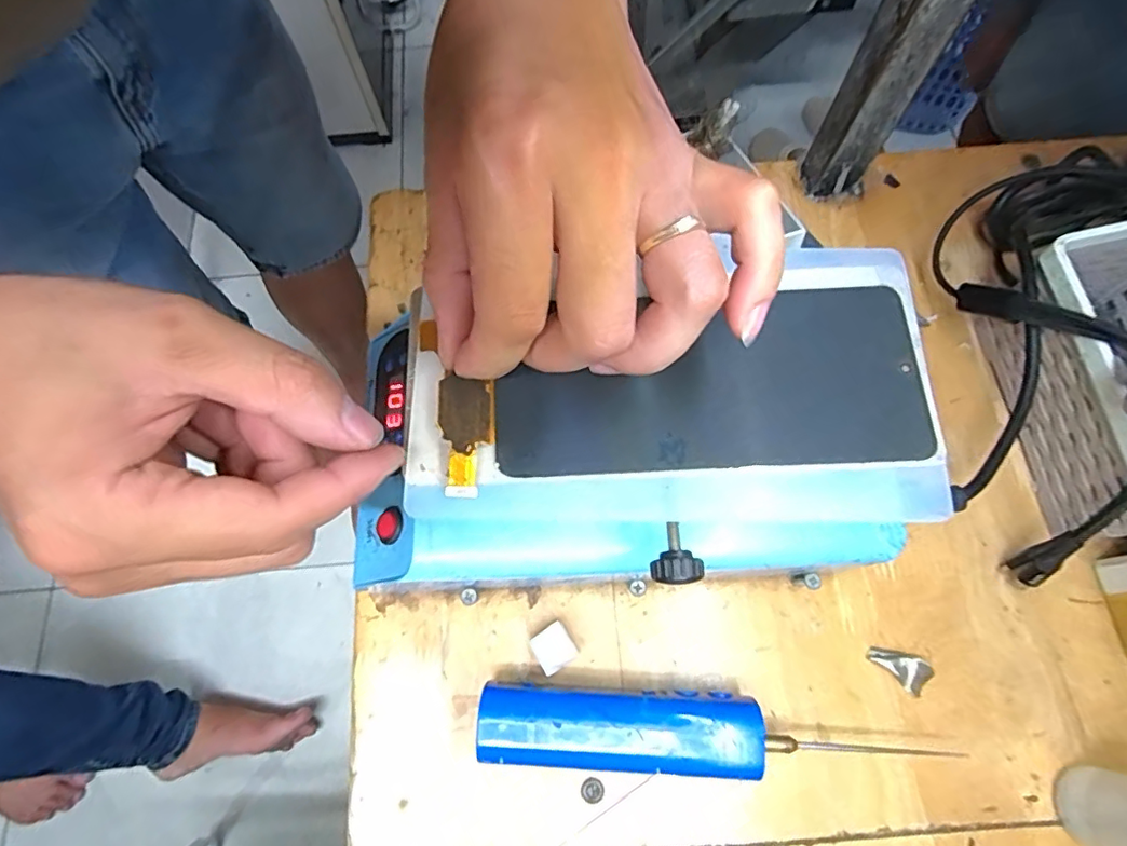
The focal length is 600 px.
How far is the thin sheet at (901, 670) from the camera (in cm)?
30.2
